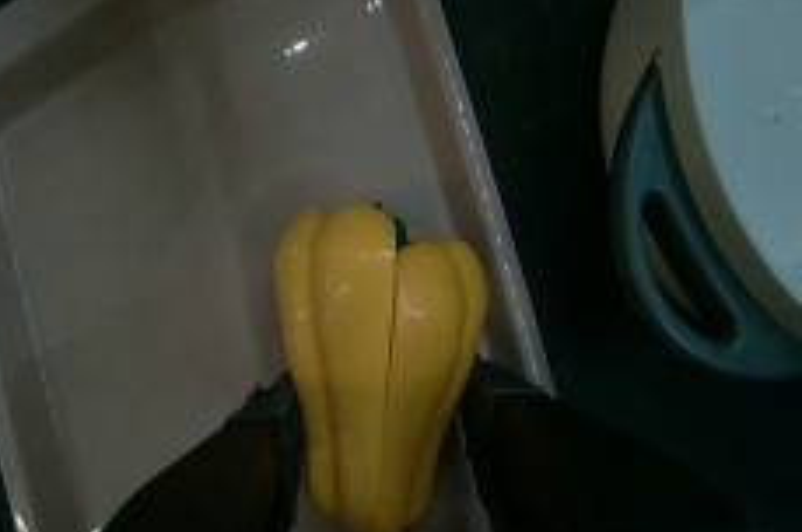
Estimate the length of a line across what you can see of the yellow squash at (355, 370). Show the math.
Real size ≈ 3.9 cm
Opposite edges: (286, 348), (456, 402)
Size in the image = √((456 − 286)² + (402 − 348)²) = 178 px
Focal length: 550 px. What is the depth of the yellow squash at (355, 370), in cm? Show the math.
Distance from the camera = focal length × real size ÷ size in the image = 550 × 3.9 ÷ 178 = 12.1 cm
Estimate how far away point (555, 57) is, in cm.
16.5
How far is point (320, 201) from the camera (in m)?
0.158
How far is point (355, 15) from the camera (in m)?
0.161
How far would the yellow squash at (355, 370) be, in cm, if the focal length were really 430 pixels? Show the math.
Distance from the camera = focal length × real size ÷ size in the image = 430 × 3.9 ÷ 178 = 9.4 cm
